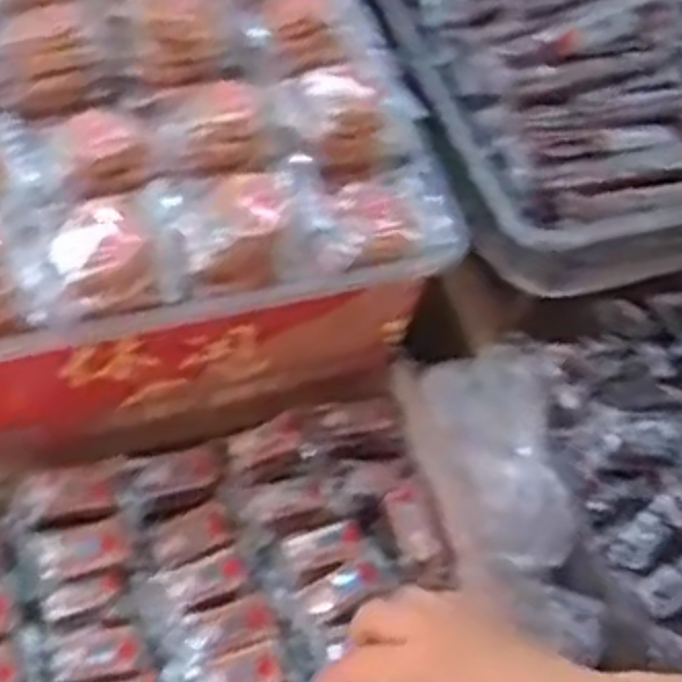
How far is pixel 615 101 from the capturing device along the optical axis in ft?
2.099

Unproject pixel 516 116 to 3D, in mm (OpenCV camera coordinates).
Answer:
(98, -125, 633)

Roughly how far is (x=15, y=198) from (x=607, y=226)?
12.09 inches

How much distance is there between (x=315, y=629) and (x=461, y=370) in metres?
0.161

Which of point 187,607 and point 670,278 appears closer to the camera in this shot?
point 187,607

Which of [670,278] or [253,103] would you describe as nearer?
[253,103]

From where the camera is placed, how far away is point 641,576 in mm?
611

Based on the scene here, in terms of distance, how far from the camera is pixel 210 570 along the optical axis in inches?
25.10

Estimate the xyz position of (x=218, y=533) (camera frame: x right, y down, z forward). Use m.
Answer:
(-0.067, 0.106, 0.651)

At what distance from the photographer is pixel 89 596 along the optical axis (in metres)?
0.623

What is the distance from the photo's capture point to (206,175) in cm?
59.6

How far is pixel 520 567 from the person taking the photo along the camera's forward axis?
2.092ft

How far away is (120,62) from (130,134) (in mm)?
61

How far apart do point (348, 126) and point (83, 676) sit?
0.312 m

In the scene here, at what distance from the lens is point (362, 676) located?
1.638 feet

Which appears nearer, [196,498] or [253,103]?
[253,103]

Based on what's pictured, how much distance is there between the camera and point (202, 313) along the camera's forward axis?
57.0 cm

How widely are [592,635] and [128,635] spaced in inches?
9.38

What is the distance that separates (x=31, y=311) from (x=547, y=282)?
28.9cm

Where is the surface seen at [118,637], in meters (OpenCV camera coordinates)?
(-0.114, 0.152, 0.607)

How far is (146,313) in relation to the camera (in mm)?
564
